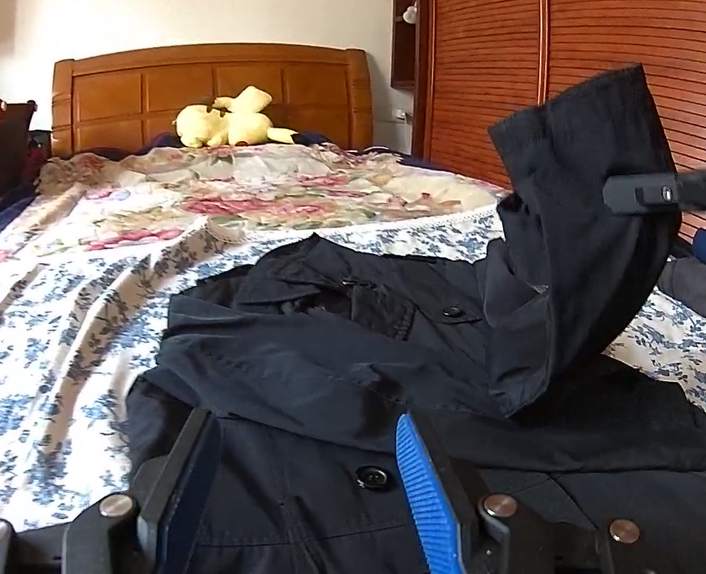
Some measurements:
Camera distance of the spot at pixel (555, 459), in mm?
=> 268 mm.
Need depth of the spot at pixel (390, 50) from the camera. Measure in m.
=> About 2.038 m.
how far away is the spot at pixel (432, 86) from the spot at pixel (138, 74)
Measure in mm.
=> Best guess: 1261 mm.
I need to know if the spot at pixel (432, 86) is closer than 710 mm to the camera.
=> nope
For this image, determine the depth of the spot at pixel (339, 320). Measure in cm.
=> About 47.2 cm from the camera.
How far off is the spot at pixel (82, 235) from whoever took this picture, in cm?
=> Roughly 76.5 cm from the viewpoint.
